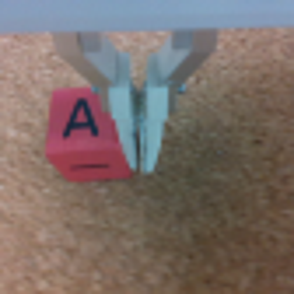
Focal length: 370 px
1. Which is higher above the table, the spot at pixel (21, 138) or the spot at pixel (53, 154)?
the spot at pixel (53, 154)
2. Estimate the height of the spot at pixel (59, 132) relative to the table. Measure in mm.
42 mm
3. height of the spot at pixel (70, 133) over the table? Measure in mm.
40 mm
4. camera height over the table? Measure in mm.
175 mm
